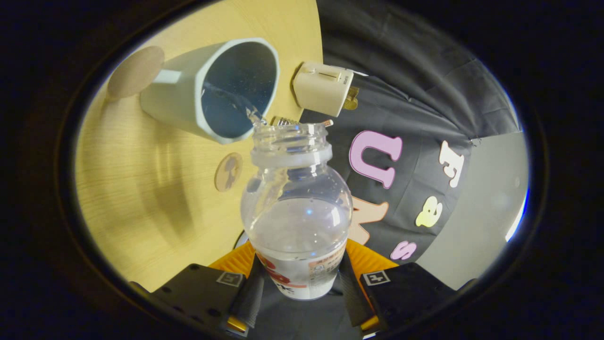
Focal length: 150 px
(1) distance camera the spot at pixel [329, 269]
Tell me briefly.
Solution: The camera is 88 millimeters from the spot at pixel [329, 269].
(2) In this picture, how far from the camera is the bottle near [297, 213]? Tell me briefly.
Solution: Estimated at 76 millimeters.
(3) Tell me the distance from the viewpoint to the spot at pixel [329, 244]. Tell me briefly.
Solution: It's about 77 millimeters away.
(4) Depth of the spot at pixel [404, 123] from the viewer? Tell me briefly.
Solution: It's about 761 millimeters away.
(5) Looking at this photo, what's the depth of the spot at pixel [192, 155]? Tell me briefly.
Solution: Its depth is about 151 millimeters.
